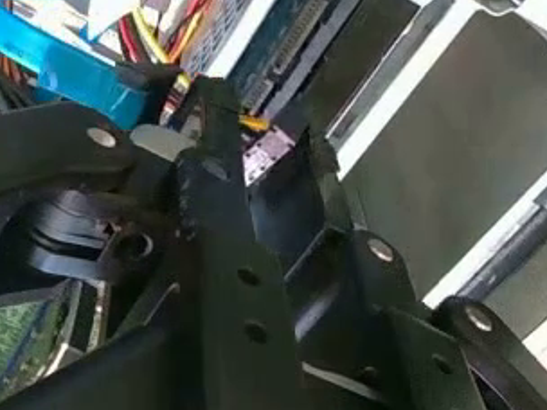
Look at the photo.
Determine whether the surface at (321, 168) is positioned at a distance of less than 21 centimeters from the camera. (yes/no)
Yes.
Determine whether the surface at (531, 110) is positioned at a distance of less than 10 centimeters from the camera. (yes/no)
No.
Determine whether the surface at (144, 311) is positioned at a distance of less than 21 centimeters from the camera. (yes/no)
Yes.
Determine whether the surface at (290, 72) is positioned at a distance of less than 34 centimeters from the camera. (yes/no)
Yes.
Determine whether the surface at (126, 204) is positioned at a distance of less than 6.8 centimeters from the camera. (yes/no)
No.
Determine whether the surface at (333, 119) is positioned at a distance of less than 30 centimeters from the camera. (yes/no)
Yes.
